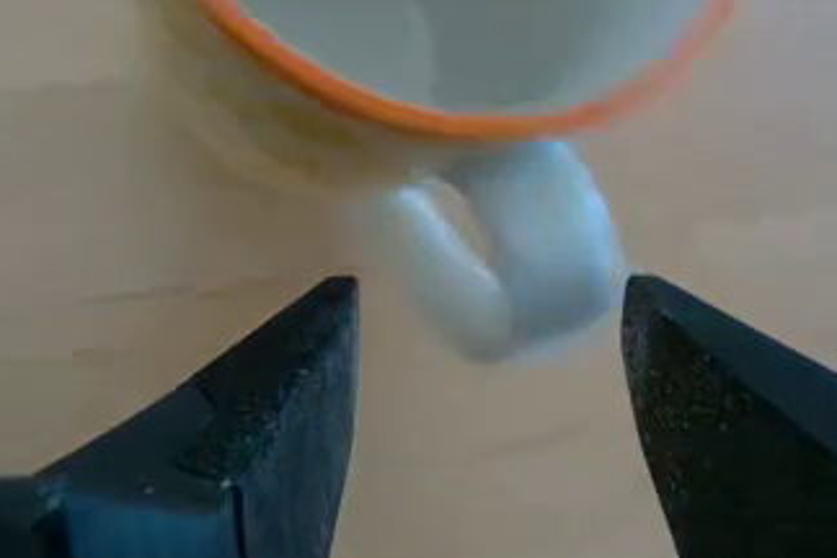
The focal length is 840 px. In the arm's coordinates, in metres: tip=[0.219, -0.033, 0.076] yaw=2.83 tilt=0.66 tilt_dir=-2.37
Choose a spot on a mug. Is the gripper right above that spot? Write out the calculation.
Mug: at (383, 34)
Where the gripper would land: (316, 325)
Offset right in the picture ≈ 0.014 m
Offset up in the picture ≈ 0.071 m
Picture right, in the arm's axes = (cos(yaw), sin(yaw)) = (cos(2.83), sin(2.83)) = (-0.952, 0.307)
Picture up, in the arm's axes = (-sin(yaw), cos(yaw)) = (-0.307, -0.952)
Move = offset right · picture right + offset up · picture up = 0.014 · (-0.952, 0.307) + 0.071 · (-0.307, -0.952) = (-0.035, -0.063) m
New position = tip + move = (0.219, -0.033) + (-0.035, -0.063) = (0.184, -0.096) m
Distance to move = √((-0.035)² + (-0.063)²) = 0.072 m
Lined up (within 0.02 m)? 0.072 ≥ 0.02, so no
